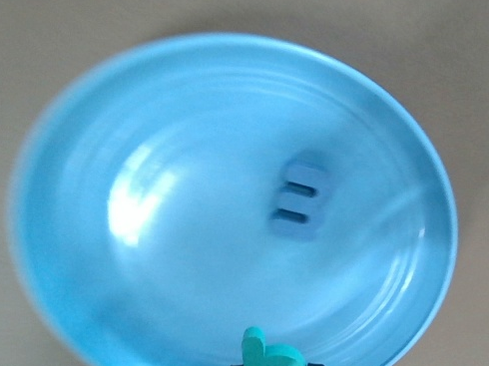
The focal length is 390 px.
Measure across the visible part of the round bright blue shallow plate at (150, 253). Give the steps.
Actual span ≈ 18.9 cm
Opposite edges: (10, 231), (454, 204)
Span in pixels = sqrt((454 - 10)^2 + (231 - 204)^2) = 445 px
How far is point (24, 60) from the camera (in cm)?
15.4
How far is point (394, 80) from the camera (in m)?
0.166
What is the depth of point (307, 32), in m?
0.155
